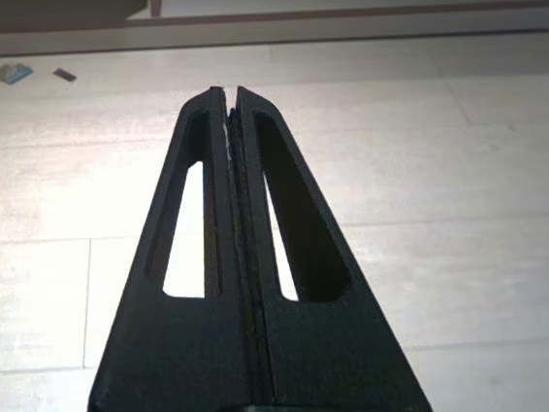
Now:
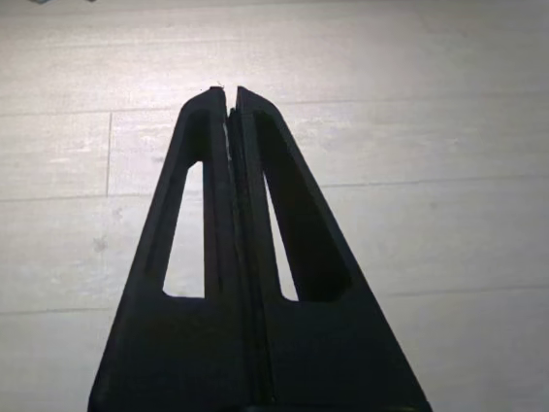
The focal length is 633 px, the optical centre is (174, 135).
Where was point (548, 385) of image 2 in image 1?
out of view
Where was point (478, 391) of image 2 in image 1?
out of view
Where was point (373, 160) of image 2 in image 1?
[414, 311]
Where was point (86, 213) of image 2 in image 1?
[57, 391]
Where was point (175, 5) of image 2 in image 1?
[168, 86]
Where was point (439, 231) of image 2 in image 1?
out of view
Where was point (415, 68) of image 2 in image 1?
[457, 174]
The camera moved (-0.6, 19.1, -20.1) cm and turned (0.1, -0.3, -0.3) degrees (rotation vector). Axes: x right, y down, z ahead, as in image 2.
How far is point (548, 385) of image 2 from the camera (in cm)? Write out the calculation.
Match in image 1: out of view, so can't triangulate
Depth ≈ 75.4 cm
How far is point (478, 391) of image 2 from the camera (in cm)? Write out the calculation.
Match in image 1: out of view, so can't triangulate
Depth ≈ 75.0 cm
